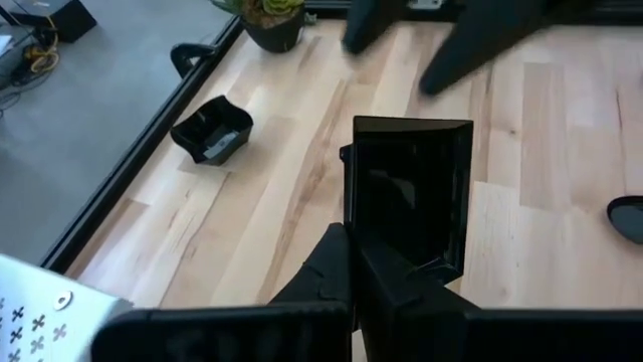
* **estimated depth of point (x=239, y=98):** 473 millimetres
* **depth of point (x=284, y=29):** 480 millimetres
* **distant one of point (x=122, y=107), point (x=395, y=260):** Point (x=122, y=107)
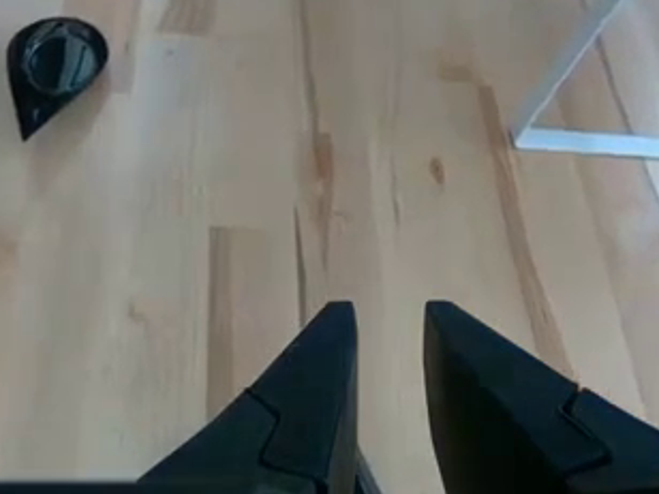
* **estimated depth of point (x=497, y=202):** 395 millimetres
* **depth of point (x=9, y=93):** 362 millimetres
* **distant one of point (x=33, y=294), point (x=180, y=163):** Point (x=180, y=163)
